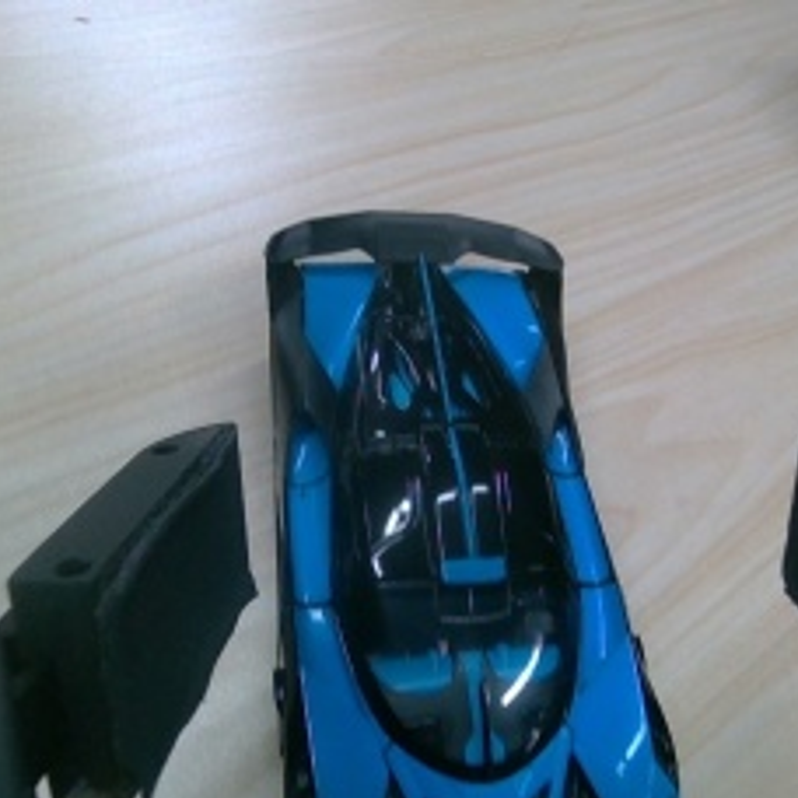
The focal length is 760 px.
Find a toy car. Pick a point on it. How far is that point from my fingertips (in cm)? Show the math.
Where the fingertips would meet: at (506, 470), depth ≈ 11.4 cm
Toy car: at (474, 726), depth ≈ 12.7 cm
Ahead = object depth - fingertip depth = 12.7 - 11.4 = 1.3 cm
Right of the fingertips ≈ -0.4 cm
Down from the fingertips ≈ 4.4 cm
Total distance = sqrt(ahead^2 + right^2 + down^2) = sqrt(1.3^2 + (-0.4)^2 + 4.4^2) = 4.6 cm
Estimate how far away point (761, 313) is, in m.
0.234
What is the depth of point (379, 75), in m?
0.262
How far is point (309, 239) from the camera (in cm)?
17.0
